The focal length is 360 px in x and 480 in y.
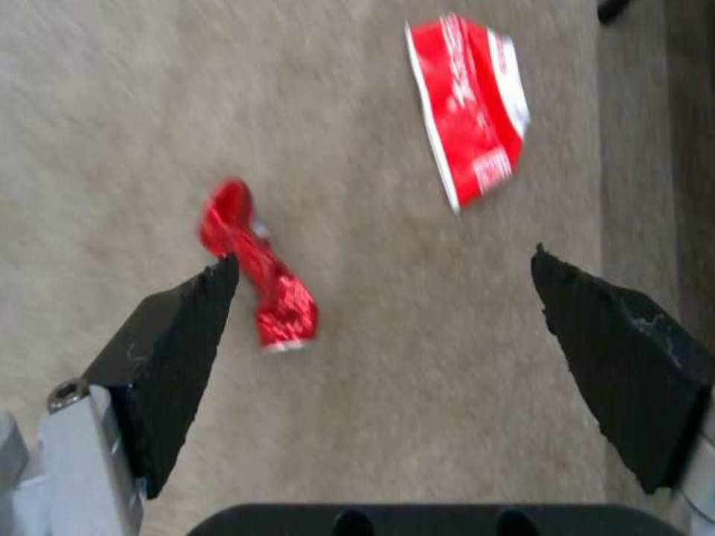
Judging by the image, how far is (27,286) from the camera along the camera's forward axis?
288 mm

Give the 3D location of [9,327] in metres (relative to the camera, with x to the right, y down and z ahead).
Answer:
(-0.272, 0.034, 0.282)

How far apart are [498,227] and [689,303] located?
0.945 feet

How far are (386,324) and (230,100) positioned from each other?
0.223 metres

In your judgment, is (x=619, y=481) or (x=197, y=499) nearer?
(x=197, y=499)

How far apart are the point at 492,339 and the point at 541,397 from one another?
0.076m

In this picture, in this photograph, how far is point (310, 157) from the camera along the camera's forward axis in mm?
364

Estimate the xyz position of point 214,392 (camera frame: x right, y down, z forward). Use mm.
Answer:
(-125, 80, 314)

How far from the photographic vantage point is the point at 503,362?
1.287ft

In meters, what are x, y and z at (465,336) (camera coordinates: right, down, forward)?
(0.113, 0.053, 0.384)

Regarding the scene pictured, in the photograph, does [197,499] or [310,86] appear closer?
[197,499]

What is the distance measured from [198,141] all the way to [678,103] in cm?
62.8

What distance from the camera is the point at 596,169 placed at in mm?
460

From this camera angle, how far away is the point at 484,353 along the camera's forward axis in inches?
15.25

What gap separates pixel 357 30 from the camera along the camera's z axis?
39.6 cm

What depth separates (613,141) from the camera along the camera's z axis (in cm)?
47.2

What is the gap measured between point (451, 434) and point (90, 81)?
417 millimetres

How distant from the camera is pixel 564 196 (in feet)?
1.448

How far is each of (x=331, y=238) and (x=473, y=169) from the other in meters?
0.161

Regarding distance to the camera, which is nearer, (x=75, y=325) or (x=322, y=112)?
(x=75, y=325)

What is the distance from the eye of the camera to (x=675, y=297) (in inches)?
18.40
